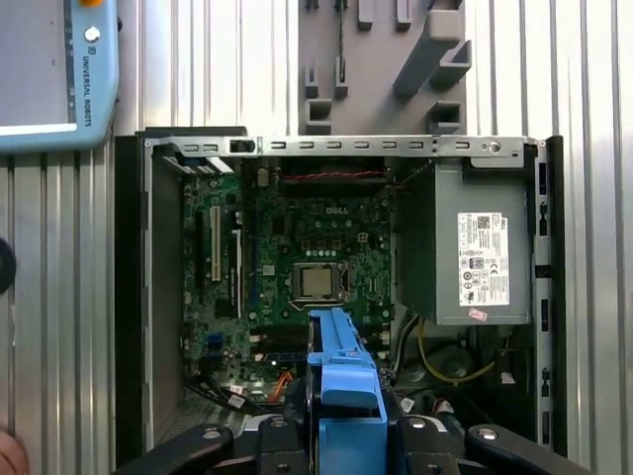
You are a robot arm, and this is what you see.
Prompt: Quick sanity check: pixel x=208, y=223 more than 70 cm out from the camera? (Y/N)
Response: N

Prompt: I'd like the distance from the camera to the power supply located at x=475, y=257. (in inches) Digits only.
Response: 12.8

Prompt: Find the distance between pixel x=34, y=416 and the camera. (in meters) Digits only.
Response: 0.468

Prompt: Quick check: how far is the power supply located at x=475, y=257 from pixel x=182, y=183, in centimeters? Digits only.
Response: 32.9

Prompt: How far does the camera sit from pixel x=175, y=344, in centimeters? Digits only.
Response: 41.9

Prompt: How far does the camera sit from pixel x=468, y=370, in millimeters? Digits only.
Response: 470

